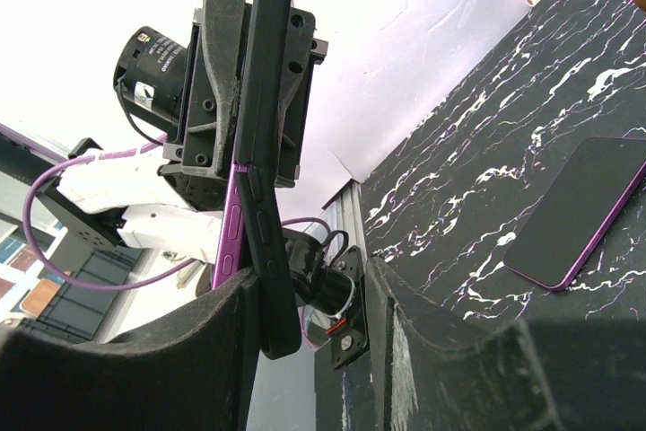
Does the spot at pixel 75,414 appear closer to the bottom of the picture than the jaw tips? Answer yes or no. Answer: Yes.
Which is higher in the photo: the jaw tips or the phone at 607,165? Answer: The phone at 607,165.
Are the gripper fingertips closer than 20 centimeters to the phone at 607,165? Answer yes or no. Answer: No.
